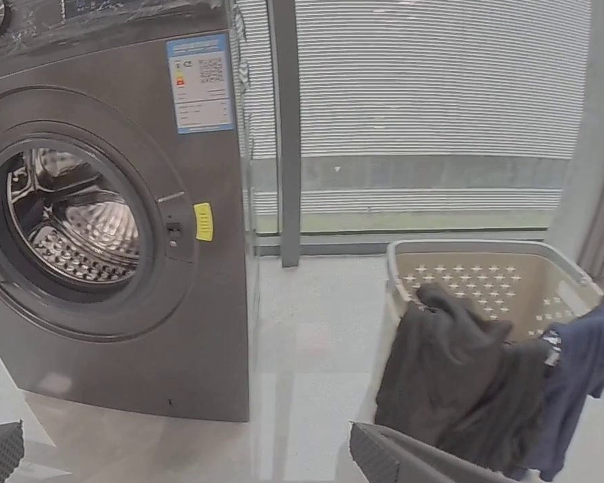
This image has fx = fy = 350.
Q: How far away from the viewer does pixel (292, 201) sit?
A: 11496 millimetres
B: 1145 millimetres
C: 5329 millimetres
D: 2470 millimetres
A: B: 1145 millimetres
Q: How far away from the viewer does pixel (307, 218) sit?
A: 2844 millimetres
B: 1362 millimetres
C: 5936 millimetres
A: B: 1362 millimetres
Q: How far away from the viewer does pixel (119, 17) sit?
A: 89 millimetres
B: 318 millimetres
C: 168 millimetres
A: B: 318 millimetres
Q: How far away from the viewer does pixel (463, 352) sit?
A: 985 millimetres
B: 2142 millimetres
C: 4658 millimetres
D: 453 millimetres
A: D: 453 millimetres
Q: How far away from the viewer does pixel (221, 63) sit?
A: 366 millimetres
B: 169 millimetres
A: A: 366 millimetres
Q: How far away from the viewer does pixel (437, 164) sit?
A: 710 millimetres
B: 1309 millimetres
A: B: 1309 millimetres
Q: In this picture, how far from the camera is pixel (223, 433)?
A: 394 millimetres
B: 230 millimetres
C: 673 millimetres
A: C: 673 millimetres
